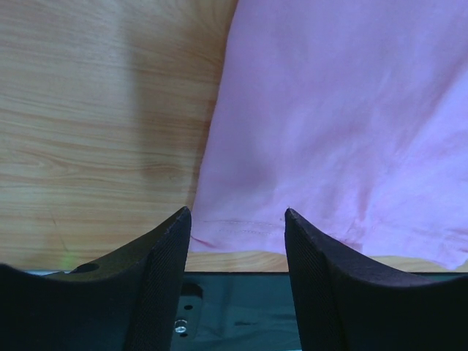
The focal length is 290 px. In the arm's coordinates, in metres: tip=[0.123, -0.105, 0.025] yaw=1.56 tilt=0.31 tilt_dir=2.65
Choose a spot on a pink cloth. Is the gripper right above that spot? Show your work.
Pink cloth: pixel (340, 123)
Where the gripper would land: (232, 196)
Offset right in the picture: about 0.057 m
Offset up in the picture: about 0.041 m
Picture right, in the arm's axes = (cos(yaw), sin(yaw)) = (cos(1.56), sin(1.56)) = (0.011, 1.000)
Picture up, in the arm's axes = (-sin(yaw), cos(yaw)) = (-1.000, 0.011)
Move = offset right * picture right + offset up * picture up = 0.057 * (0.011, 1.000) + 0.041 * (-1.000, 0.011) = (-0.040, 0.057) m
Goal = tip + move = (0.123, -0.105) + (-0.040, 0.057) = (0.083, -0.048) m
Distance to move = sqrt((-0.040)^2 + 0.057^2) = 0.070 m
Lined up (within 0.02 m)? 0.070 >= 0.02, so no
